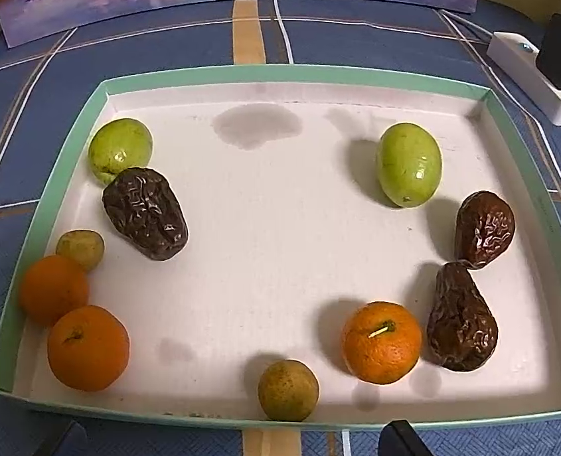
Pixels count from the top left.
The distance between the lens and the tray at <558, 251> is 19.7 centimetres.
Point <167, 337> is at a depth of 18.5 centimetres.
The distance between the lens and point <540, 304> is 19.9 centimetres.
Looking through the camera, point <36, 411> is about 15.9 centimetres away.
